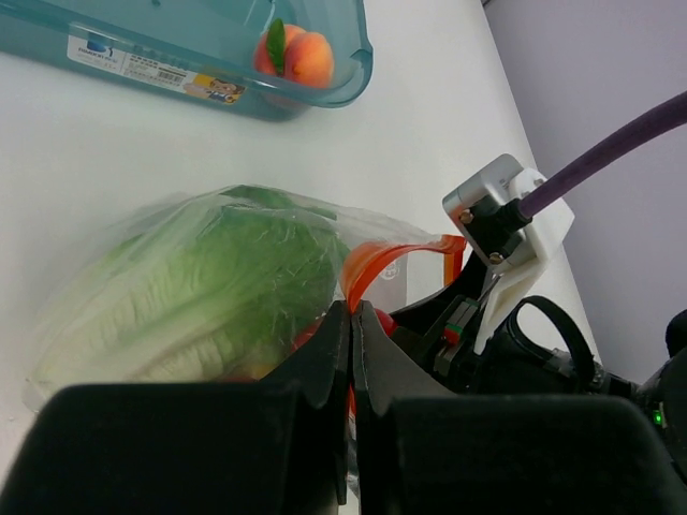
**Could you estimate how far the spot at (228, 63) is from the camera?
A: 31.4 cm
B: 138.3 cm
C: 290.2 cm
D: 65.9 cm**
A: 31.4 cm

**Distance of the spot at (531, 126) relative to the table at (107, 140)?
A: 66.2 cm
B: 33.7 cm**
A: 66.2 cm

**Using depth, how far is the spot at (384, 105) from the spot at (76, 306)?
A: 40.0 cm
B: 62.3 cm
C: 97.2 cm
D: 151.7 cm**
A: 40.0 cm

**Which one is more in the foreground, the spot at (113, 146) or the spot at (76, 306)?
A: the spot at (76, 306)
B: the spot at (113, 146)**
A: the spot at (76, 306)

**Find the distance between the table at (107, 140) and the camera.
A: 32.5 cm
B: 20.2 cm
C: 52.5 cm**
A: 32.5 cm

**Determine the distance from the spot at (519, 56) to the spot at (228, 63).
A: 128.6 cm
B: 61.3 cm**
B: 61.3 cm

